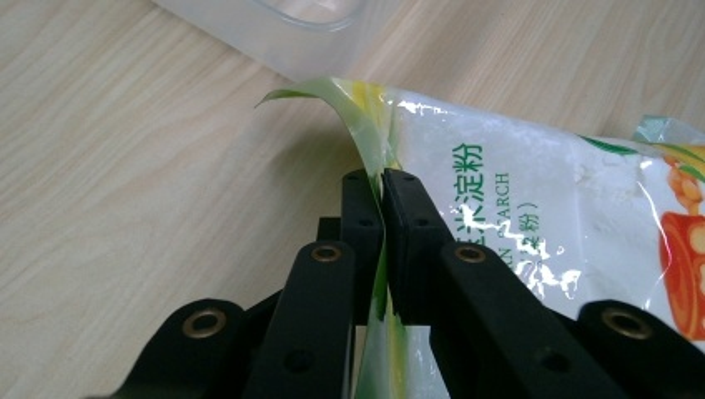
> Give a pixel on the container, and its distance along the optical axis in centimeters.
(x=285, y=25), 14.0 cm
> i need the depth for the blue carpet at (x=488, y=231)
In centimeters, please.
No blue carpet in view.
